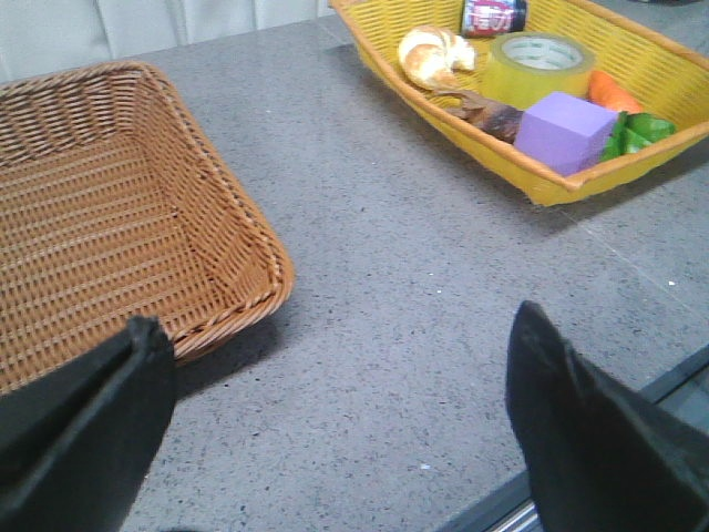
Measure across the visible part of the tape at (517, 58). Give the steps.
Physical size ~ 10.5 cm
Opposite edges: (488, 58), (588, 85)
Apparent size = sqrt((588 - 488)**2 + (85 - 58)**2) = 104 px
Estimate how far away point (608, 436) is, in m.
0.077
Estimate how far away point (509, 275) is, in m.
0.427
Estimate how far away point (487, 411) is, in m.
0.343
